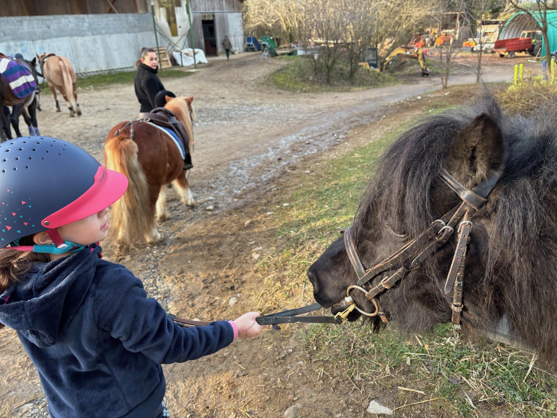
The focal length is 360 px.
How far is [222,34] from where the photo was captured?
28234 mm

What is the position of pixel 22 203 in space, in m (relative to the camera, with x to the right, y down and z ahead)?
(-0.95, -0.02, 1.34)

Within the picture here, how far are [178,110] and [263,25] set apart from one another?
30.7m

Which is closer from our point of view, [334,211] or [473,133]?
[473,133]

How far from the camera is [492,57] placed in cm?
2698

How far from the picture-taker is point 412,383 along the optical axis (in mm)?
2393

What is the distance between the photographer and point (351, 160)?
7152 mm

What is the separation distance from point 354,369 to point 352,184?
142 inches

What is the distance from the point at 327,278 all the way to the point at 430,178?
714mm

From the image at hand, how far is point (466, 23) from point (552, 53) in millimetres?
6803

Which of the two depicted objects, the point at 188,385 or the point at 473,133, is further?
the point at 188,385

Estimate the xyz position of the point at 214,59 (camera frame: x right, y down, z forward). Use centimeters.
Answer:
(-478, -1109, 2681)

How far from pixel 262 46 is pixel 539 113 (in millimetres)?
32738

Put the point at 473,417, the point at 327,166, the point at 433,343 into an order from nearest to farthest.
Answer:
the point at 473,417 < the point at 433,343 < the point at 327,166

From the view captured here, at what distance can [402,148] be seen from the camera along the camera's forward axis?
67.2 inches

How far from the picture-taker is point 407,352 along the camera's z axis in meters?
2.59

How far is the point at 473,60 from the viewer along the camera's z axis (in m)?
17.3

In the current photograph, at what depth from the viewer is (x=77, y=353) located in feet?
4.52

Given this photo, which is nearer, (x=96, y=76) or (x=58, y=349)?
(x=58, y=349)

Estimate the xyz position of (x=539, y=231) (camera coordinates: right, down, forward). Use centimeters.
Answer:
(102, 9, 141)

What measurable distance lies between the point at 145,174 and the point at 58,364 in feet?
10.6

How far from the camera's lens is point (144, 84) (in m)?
6.43

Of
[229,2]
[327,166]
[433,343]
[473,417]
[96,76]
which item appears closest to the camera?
[473,417]
